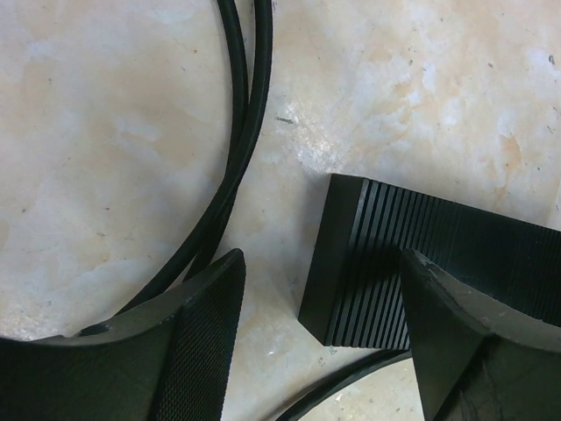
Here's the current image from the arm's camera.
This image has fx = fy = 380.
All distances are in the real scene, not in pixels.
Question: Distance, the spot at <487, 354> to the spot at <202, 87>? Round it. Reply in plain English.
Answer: Around 13 cm.

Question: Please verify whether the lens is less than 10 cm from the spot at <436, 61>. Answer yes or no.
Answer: no

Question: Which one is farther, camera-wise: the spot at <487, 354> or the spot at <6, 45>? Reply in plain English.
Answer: I think the spot at <6, 45>.

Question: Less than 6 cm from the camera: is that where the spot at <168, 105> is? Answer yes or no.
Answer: no

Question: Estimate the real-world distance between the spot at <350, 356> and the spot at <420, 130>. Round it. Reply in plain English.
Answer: I get 11 cm.

